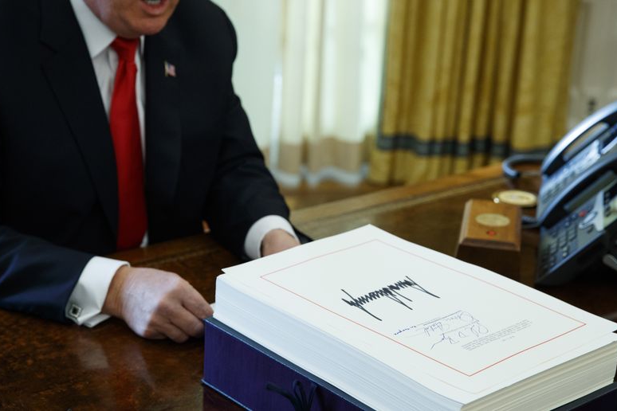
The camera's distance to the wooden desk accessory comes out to 5.2 feet.
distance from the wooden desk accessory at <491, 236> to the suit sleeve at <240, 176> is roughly 1.5 feet
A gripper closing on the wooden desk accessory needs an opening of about 0.3 feet.
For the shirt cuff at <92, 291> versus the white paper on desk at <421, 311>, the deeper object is the shirt cuff.
